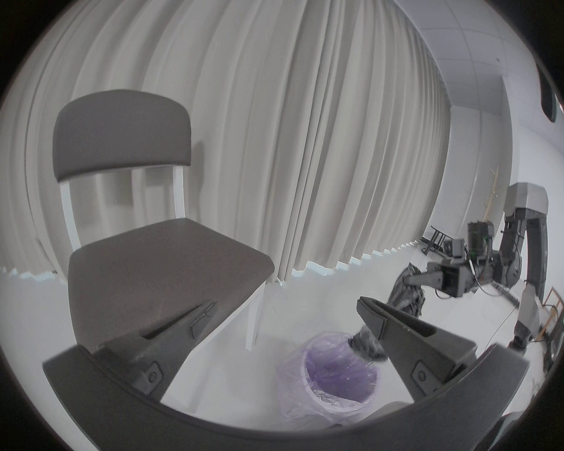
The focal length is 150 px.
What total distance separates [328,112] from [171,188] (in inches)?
28.50

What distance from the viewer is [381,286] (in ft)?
3.223

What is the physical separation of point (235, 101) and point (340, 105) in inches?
20.71

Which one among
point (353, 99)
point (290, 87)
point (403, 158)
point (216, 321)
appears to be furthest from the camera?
point (403, 158)

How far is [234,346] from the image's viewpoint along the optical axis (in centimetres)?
48.1

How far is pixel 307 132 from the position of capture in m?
0.567

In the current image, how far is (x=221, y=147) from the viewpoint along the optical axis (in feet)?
1.537

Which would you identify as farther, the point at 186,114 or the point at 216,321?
the point at 186,114

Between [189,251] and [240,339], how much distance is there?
45.9 centimetres

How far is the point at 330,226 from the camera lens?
966 mm

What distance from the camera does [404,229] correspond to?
1.531m

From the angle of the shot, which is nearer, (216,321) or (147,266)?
(216,321)

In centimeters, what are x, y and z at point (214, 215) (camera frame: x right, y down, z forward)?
(-25.6, -4.2, 55.8)

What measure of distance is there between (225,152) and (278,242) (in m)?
0.461

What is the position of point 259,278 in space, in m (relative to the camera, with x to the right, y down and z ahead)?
(-0.039, 0.097, 0.276)

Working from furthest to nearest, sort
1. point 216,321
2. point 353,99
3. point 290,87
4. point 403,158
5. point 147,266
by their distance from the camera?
point 403,158 > point 353,99 > point 290,87 > point 147,266 > point 216,321

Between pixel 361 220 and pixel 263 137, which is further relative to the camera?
pixel 361 220

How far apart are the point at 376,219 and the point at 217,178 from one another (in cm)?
116.5

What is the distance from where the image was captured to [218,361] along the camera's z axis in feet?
1.332

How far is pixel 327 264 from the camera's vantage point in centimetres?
104.2

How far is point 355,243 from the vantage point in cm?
106.9

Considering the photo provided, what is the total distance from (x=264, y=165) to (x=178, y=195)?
329 mm

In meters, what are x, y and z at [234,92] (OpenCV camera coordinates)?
(-0.163, -0.480, 0.417)
